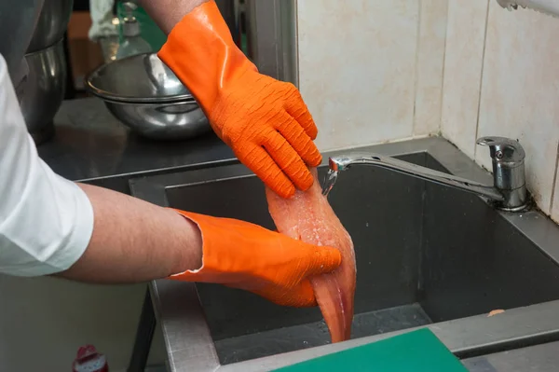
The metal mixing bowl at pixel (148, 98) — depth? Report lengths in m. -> 1.677
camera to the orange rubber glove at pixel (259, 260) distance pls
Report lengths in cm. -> 130.2
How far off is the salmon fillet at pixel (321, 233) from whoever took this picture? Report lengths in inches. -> 55.7
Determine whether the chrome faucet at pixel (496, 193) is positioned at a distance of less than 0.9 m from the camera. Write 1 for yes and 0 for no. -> 0
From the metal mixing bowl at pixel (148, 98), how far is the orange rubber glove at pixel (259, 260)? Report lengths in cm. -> 48.6
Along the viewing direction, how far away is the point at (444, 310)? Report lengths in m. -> 1.640
